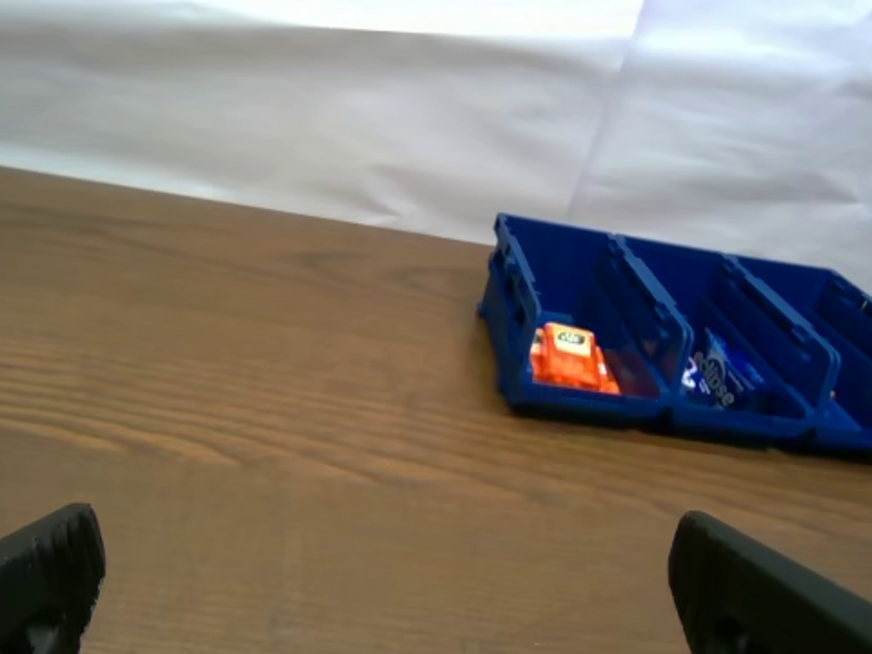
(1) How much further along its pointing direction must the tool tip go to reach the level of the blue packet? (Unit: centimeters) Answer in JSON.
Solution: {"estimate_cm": 28.7}
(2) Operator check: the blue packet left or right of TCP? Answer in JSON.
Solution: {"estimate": "right"}
